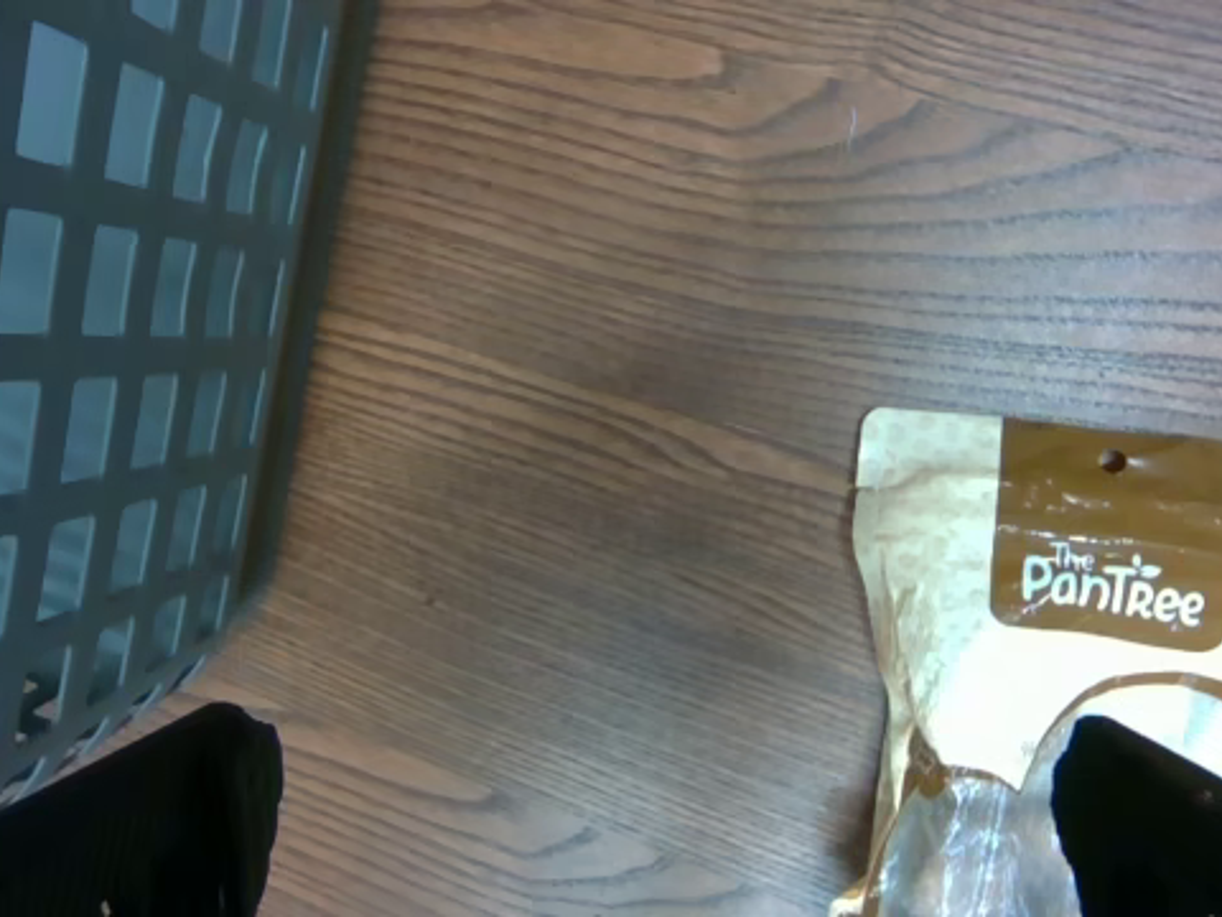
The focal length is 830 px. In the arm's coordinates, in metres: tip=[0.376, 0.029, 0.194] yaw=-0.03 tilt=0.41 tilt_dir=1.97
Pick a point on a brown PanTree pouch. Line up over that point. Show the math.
Brown PanTree pouch: pixel (1121, 574)
Going straight down, the gripper lands at: (759, 509)
Offset right in the picture: about 0.110 m
Offset up in the picture: about -0.013 m
Picture right, in the arm's axes = (cos(yaw), sin(yaw)) = (cos(-0.03), sin(-0.03)) = (1.000, -0.030)
Picture up, in the arm's axes = (-sin(yaw), cos(yaw)) = (0.030, 1.000)
Move = offset right * picture right + offset up * picture up = 0.110 * (1.000, -0.030) + (-0.013) * (0.030, 1.000) = (0.110, -0.016) m
New position = tip + move = (0.376, 0.029) + (0.110, -0.016) = (0.486, 0.013) m
Distance to move = sqrt(0.110^2 + (-0.016)^2) = 0.111 m
Lined up before moving (within 0.02 m)? 0.111 >= 0.02, so no
